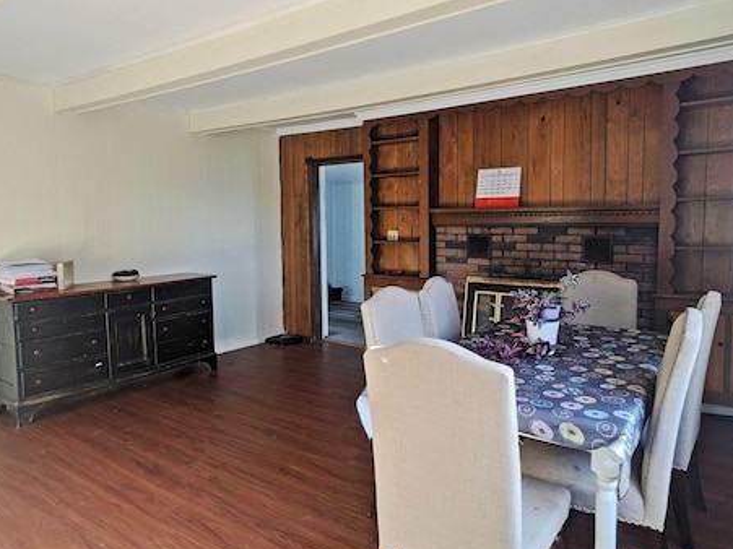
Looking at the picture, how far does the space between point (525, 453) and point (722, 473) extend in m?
1.60

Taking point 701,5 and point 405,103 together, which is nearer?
point 701,5

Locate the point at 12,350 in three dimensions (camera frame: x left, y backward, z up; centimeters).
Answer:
(243, -359, -52)

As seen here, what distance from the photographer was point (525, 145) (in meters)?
4.30

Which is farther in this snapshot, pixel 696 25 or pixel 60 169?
pixel 60 169

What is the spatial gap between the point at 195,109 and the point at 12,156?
165 centimetres

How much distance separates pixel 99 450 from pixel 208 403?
90cm

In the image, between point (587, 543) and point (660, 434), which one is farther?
point (587, 543)

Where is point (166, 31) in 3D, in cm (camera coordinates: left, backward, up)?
(112, -290, 136)

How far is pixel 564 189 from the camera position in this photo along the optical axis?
415 centimetres

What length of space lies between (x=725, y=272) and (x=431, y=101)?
2.53 metres

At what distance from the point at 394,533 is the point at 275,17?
2.44 metres

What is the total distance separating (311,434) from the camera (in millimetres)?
3409

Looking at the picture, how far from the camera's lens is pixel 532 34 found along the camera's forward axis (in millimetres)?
3108

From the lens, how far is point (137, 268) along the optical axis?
4.77 m

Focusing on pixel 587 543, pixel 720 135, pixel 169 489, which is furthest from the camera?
pixel 720 135

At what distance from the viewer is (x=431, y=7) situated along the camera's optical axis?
2.20 meters

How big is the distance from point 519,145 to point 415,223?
1.27 meters

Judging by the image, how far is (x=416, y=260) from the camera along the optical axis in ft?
17.1

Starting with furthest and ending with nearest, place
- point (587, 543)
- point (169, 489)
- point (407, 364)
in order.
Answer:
point (169, 489), point (587, 543), point (407, 364)

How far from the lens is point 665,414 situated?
5.66ft

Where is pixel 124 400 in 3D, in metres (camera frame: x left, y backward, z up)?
(1.88, -4.10, -0.97)

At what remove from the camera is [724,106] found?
3542 millimetres
